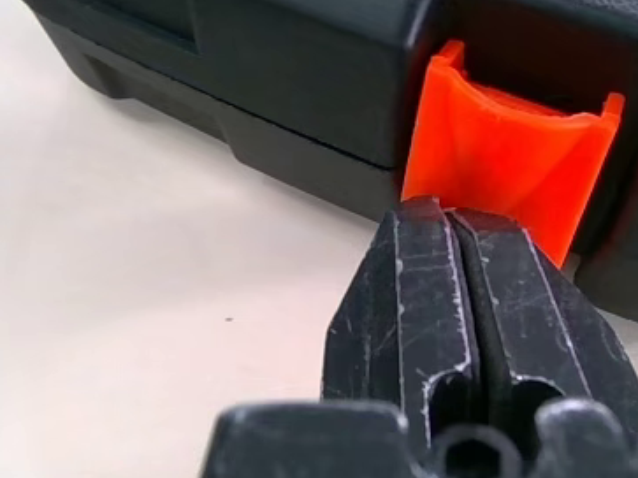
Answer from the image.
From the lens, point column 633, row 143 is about 9.7 cm away.
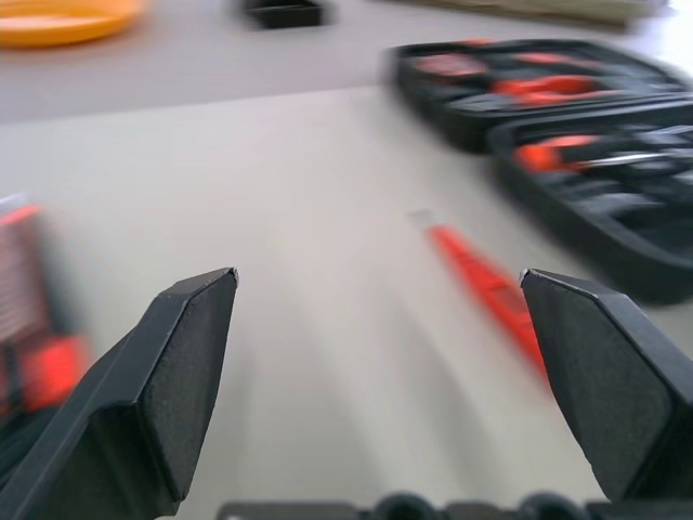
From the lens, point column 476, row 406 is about 14.8 cm away.
